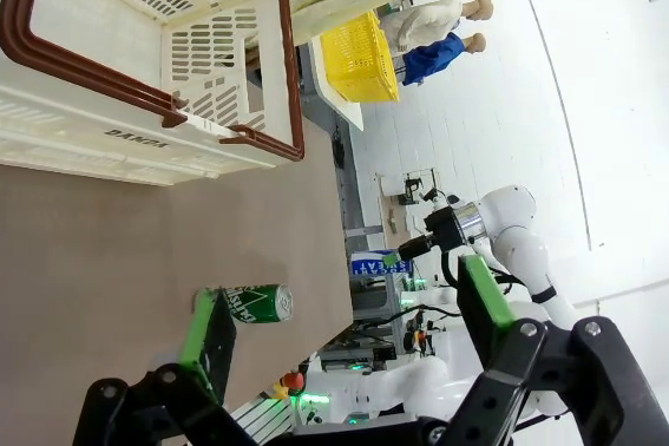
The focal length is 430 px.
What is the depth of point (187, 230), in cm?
57.9
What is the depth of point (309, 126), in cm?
118.1
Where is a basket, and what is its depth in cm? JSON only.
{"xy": [131, 33], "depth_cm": 51.8}
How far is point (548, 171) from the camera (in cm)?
397.6
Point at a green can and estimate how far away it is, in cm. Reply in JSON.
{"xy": [248, 305], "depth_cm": 53.9}
